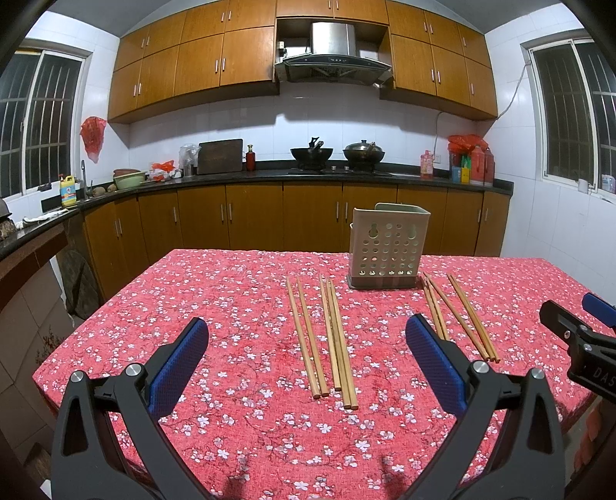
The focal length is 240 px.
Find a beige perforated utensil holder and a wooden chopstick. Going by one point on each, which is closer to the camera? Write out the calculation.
Beige perforated utensil holder: pixel (388, 235), depth: about 37.8 cm
Wooden chopstick: pixel (323, 389), depth: about 21.1 cm
Depths: 21.1 < 37.8
Closer to the camera: wooden chopstick
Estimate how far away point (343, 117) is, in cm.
182.6
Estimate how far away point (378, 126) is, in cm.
184.8
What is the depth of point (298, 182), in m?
1.464
